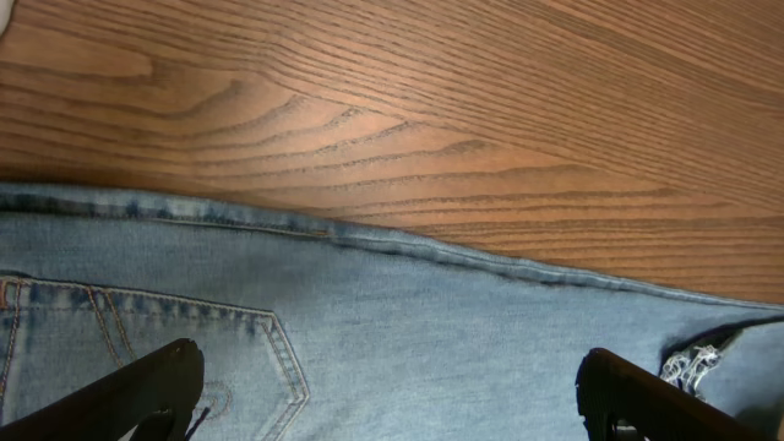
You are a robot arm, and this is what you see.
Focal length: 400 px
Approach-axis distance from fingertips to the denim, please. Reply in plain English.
Close to 12.7 centimetres.
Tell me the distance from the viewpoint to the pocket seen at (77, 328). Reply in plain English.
It's roughly 19.9 centimetres from the lens.
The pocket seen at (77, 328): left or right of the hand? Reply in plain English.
Left, as far as I can tell.
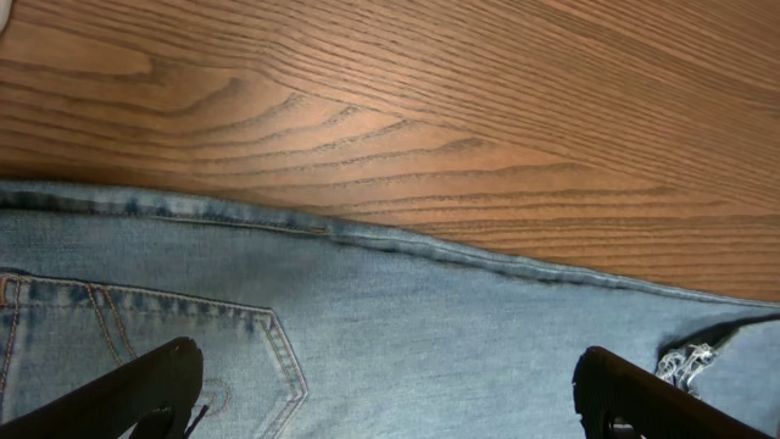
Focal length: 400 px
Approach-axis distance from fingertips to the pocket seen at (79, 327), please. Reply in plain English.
Close to 8.4 centimetres.
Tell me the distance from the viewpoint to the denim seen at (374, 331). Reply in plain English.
It's roughly 25.5 centimetres from the lens.
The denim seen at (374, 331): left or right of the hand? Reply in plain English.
Left, as far as I can tell.
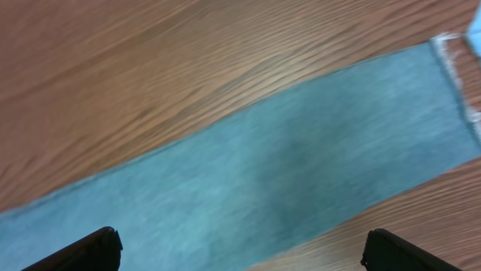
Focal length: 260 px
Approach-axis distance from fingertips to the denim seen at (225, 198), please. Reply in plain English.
Close to 19.8 centimetres.
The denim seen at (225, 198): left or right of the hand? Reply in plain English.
Left, as far as I can tell.
